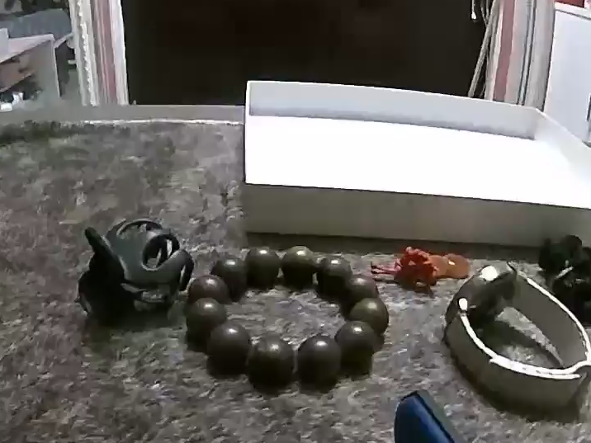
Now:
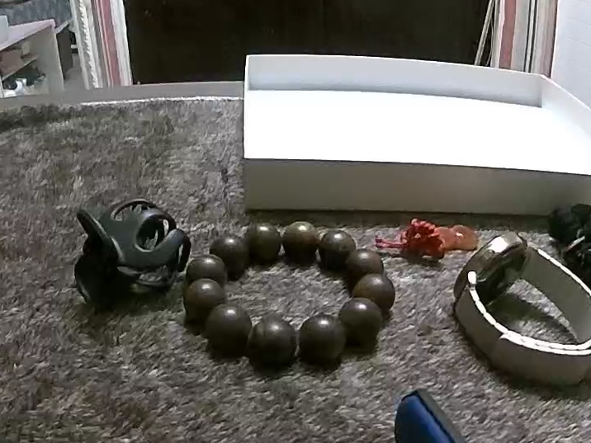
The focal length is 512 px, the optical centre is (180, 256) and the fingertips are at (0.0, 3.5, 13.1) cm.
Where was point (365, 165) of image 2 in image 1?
[363, 193]
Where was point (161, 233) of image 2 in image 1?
[164, 252]
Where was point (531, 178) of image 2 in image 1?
[523, 210]
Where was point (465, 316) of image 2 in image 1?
[456, 341]
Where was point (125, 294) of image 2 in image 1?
[128, 310]
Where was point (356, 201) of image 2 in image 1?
[352, 228]
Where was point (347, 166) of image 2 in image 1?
[346, 193]
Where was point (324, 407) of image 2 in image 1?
[321, 423]
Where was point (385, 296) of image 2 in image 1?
[379, 320]
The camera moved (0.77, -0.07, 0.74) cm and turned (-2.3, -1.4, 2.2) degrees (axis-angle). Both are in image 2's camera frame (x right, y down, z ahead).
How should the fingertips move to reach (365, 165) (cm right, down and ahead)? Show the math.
In image 1: (363, 193)
Lens distortion: too large to triangulate
Depth by eye: about 27.2 cm
Right of the camera: about 10.4 cm
Down from the camera: about -5.2 cm
From the fingertips = (right, down, depth) - fingertips = (10.4, -5.2, 27.2) - (0.0, 3.5, 13.1) = (10.4, -8.7, 14.1) cm
Between the fingers? no
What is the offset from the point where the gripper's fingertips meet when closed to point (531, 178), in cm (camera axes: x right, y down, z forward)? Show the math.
In image 1: (523, 210)
Lens distortion: too large to triangulate
Depth by eye: about 25.8 cm
Right of the camera: about 21.6 cm
Down from the camera: about -4.8 cm
From the fingertips = (right, down, depth) - fingertips = (21.6, -4.8, 25.8) - (0.0, 3.5, 13.1) = (21.6, -8.3, 12.7) cm
Between the fingers? no
